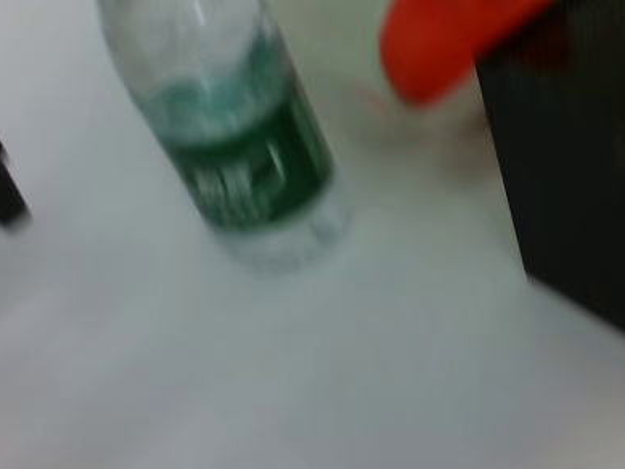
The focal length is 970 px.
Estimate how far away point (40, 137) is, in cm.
52.8
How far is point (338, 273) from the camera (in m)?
0.398
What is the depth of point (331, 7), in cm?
50.5
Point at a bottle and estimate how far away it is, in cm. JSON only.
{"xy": [219, 110], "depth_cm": 34.3}
